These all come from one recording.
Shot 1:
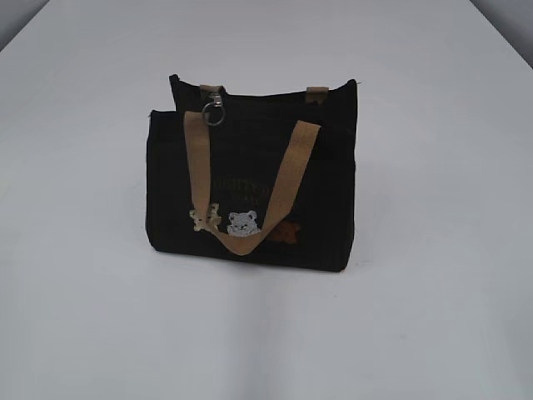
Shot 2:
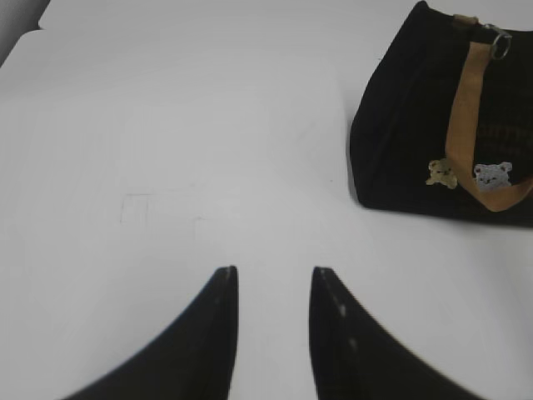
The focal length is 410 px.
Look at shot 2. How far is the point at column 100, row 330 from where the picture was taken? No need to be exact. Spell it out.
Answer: Thirty-one centimetres
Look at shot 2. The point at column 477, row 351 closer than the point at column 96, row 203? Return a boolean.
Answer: True
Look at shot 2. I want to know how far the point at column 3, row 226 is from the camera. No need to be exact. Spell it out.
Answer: Thirty-six centimetres
